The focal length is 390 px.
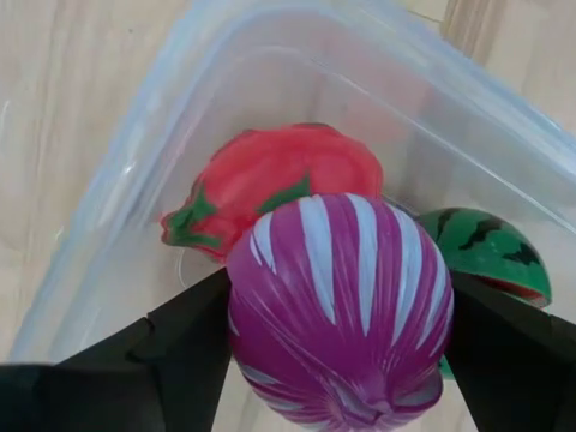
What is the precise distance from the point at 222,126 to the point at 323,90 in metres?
0.043

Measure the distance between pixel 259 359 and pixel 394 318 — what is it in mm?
30

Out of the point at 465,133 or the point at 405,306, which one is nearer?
the point at 405,306

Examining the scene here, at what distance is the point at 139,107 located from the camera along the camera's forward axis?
147mm

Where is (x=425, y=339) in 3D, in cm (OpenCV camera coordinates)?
(2.9, 2.6, 8.0)

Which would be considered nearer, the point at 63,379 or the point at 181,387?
the point at 63,379

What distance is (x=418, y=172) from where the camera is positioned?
17.2 centimetres

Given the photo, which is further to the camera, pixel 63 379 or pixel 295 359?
pixel 295 359

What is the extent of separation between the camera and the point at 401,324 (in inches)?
3.08

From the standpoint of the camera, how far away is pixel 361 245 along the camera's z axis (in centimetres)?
8.1

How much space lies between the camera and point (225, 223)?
118 millimetres

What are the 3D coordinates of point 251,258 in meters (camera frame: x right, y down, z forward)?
(-0.008, 0.009, 0.086)

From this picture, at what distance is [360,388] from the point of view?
0.255ft

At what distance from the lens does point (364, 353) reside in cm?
7.7

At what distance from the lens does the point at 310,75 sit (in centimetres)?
15.6

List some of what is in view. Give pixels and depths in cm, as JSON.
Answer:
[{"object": "green striped ball", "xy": [486, 250], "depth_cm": 12.1}]

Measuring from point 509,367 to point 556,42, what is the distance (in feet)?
0.559

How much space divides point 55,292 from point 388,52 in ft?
0.540
